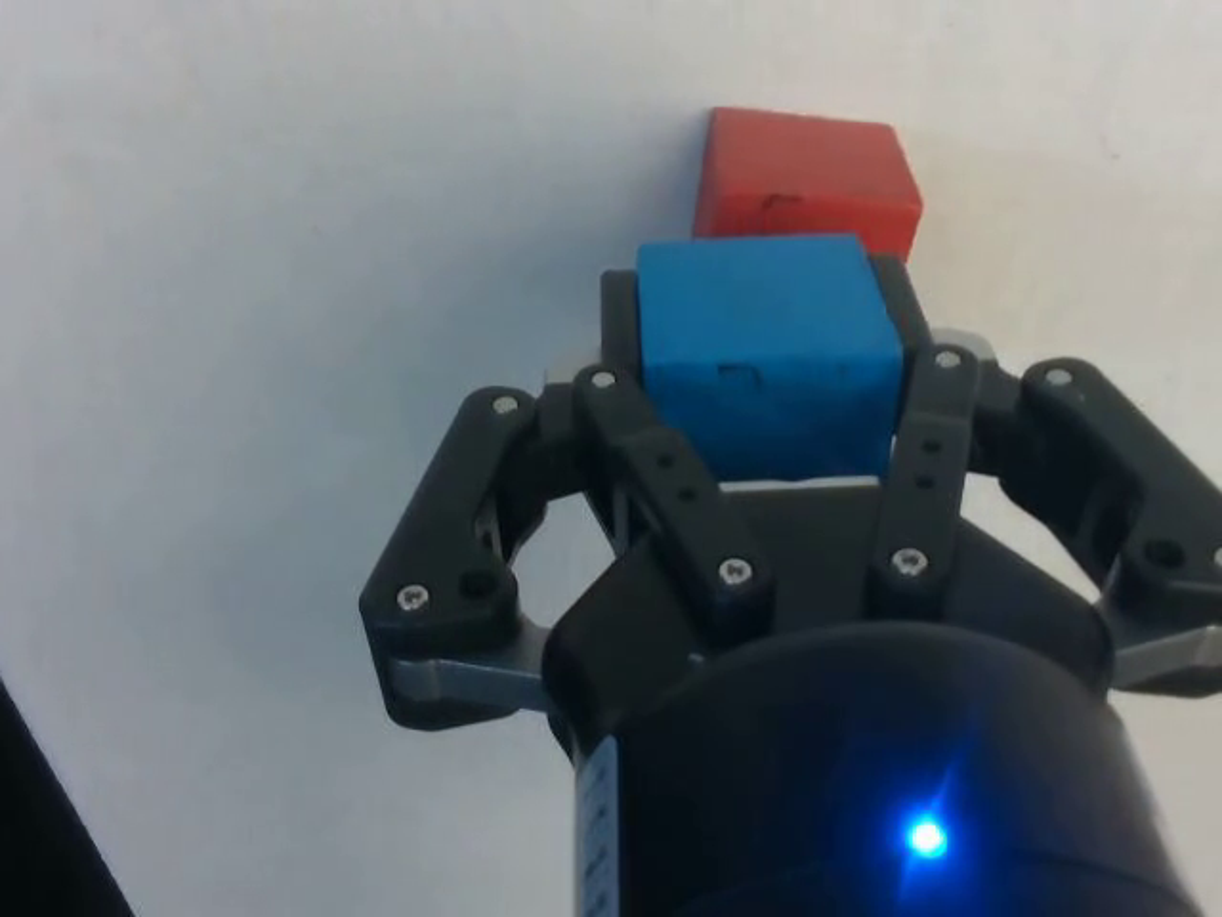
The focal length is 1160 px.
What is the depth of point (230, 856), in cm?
54.0
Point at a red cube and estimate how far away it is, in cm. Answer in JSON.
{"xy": [783, 172], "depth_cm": 29.1}
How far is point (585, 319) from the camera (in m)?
0.36
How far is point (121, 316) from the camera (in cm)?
36.6
